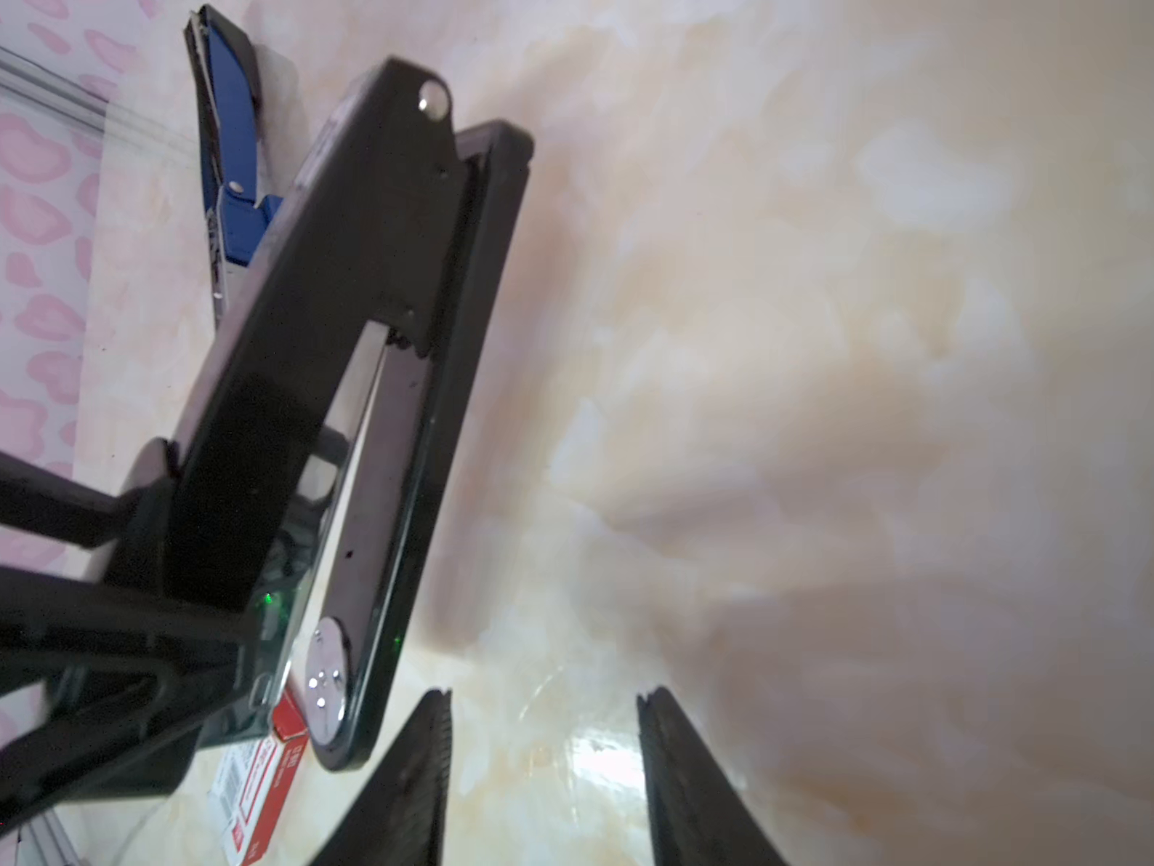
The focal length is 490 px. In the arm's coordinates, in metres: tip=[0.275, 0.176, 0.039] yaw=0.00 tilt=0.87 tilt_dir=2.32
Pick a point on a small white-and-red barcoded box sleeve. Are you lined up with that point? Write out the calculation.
Small white-and-red barcoded box sleeve: pixel (257, 768)
Where the gripper would land if lowered straight down: (619, 672)
Error right in the image ≈ -0.169 m
Error up in the image ≈ -0.064 m
Image right, in the arm's axes = (cos(yaw), sin(yaw)) = (cos(0.00), sin(0.00)) = (1.000, 0.000)
Image up, in the arm's axes = (-sin(yaw), cos(yaw)) = (0.000, 1.000)
Move = error right × image right + error up × image up = -0.169 × (1.000, 0.000) + (-0.064) × (0.000, 1.000) = (-0.169, -0.064) m
Target = tip + move = (0.275, 0.176) + (-0.169, -0.064) = (0.106, 0.112) m
Distance to move = √((-0.169)² + (-0.064)²) = 0.181 m
Lined up (within 0.02 m)? 0.181 ≥ 0.02, so no
